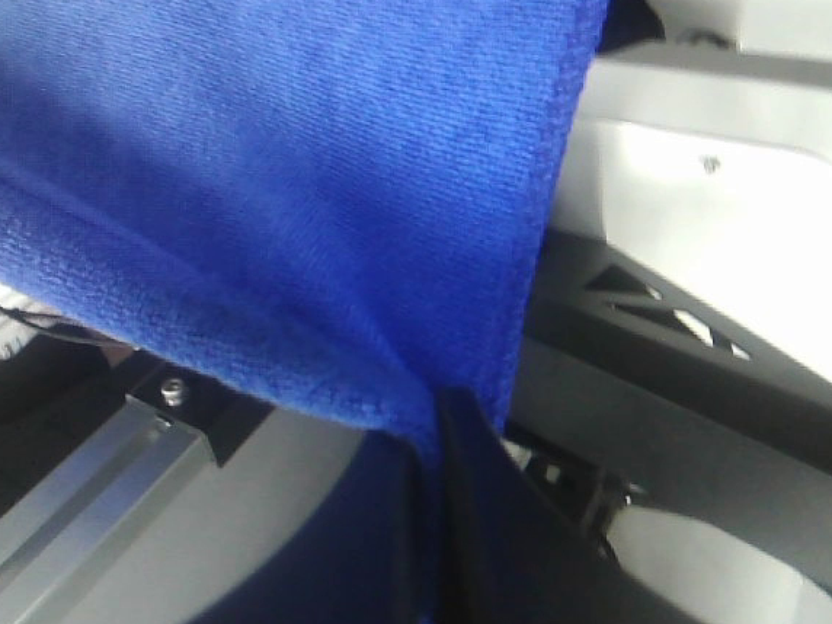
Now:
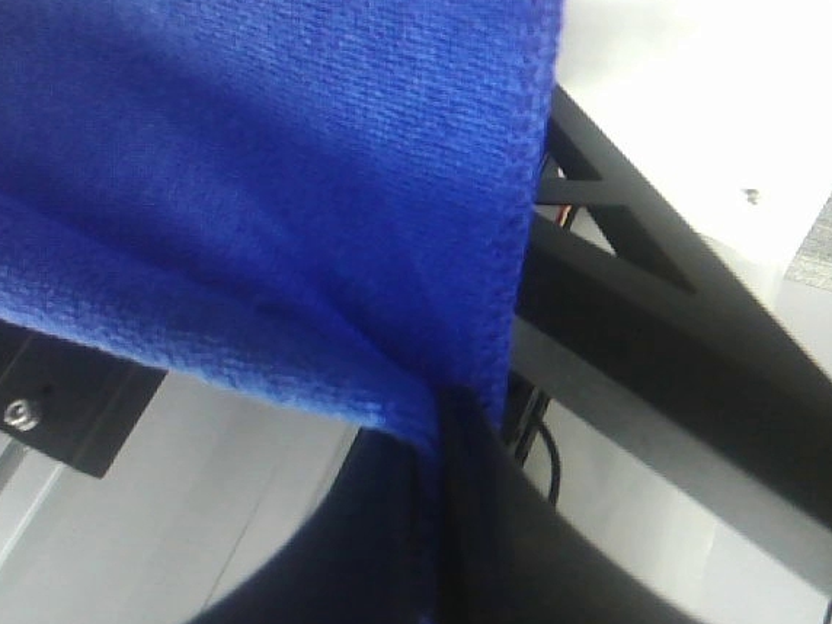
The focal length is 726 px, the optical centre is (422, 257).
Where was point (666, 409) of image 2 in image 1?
[733, 428]
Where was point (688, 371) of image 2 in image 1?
[750, 400]
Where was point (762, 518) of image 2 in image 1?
[823, 526]
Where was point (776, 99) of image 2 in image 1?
[802, 269]
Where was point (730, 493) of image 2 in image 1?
[793, 509]
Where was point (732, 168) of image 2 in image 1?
[771, 338]
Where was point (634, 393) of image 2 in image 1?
[705, 419]
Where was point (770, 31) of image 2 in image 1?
[793, 207]
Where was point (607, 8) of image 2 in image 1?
[664, 188]
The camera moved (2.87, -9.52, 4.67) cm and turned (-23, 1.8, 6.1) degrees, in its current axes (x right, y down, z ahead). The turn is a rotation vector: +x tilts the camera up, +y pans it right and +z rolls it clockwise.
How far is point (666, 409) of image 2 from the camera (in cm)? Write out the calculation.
In image 1: (733, 428)
Lens distortion: small
With the camera's turn undone = (733, 428) rotated by (23, -1.8, -6.1) degrees = (706, 100)
Parallax in y = 100 − 409 = -309 px
Pixels from centre = 100 − 257 = -157 px
Depth = (focal length × move down − pixels from centre × move ahead) / parallax = (726 × (-9.52) − (-157) × 4.67) / (-309) = (-6911.52 − (-733.19)) / (-309) = -6178.33 / (-309) = 20.0 cm
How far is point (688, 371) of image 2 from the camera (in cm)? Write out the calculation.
In image 1: (750, 400)
Lens distortion: small
With the camera's turn undone = (750, 400) rotated by (23, -1.8, -6.1) degrees = (724, 70)
Parallax in y = 70 − 371 = -301 px
Pixels from centre = 70 − 257 = -187 px
Depth = (focal length × move down − pixels from centre × move ahead) / parallax = (726 × (-9.52) − (-187) × 4.67) / (-301) = (-6911.52 − (-873.29)) / (-301) = -6038.23 / (-301) = 20.1 cm
